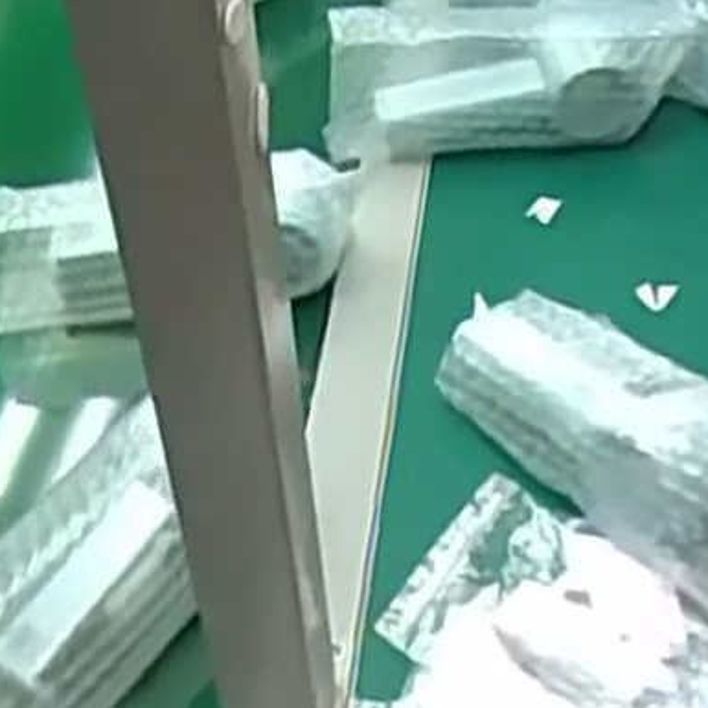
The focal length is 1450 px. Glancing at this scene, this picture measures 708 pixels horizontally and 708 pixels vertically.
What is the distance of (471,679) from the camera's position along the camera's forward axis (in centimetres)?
60.6

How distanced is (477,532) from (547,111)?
305mm

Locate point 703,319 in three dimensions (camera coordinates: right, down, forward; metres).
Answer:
(0.181, -0.019, 0.766)

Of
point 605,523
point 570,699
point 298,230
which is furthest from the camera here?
point 298,230

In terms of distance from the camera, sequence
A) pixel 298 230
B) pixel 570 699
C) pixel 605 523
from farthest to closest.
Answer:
pixel 298 230, pixel 605 523, pixel 570 699

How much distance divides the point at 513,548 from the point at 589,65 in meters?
0.32

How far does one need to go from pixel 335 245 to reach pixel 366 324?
0.05 m

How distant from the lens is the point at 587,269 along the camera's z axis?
80.1 cm

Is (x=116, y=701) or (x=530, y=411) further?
(x=530, y=411)

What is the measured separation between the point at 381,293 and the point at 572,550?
0.697 feet

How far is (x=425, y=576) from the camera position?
63.0 cm

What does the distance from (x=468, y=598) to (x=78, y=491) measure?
0.17 m

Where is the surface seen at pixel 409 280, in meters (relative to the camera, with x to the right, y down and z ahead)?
(0.031, -0.041, 0.811)

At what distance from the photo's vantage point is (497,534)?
635 mm

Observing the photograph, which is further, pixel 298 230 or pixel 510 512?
pixel 298 230

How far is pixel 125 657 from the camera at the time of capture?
614 mm

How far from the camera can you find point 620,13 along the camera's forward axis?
829 millimetres

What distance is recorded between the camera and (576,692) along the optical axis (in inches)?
23.10

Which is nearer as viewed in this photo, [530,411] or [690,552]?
[690,552]

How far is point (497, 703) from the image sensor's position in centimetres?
59.6

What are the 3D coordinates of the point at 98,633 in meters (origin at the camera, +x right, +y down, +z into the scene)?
(-0.106, 0.115, 0.611)

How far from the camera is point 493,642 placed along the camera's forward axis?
0.61m

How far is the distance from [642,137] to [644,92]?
27mm
